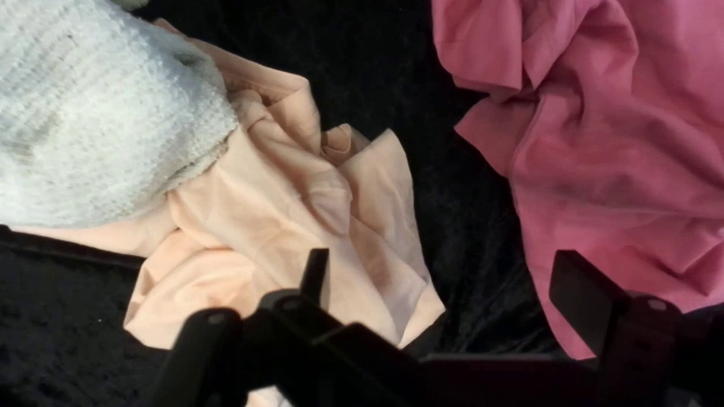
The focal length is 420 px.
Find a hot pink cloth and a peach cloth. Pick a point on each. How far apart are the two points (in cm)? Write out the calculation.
Hot pink cloth: pixel (594, 126), depth ≈ 20.5 cm
Peach cloth: pixel (305, 190), depth ≈ 21.1 cm
Gap in the image plane ≈ 14.7 cm
Depth gap = 21.1 - 20.5 = 0.6 cm
Straight-line distance = sqrt(gap in the image plane^2 + depth gap^2) = sqrt(14.7^2 + 0.6^2) = 14.7 cm
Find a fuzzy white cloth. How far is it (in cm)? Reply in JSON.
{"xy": [119, 117], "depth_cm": 18.5}
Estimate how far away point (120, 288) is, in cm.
32.1
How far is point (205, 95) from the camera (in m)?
0.200
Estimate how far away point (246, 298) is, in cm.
23.5
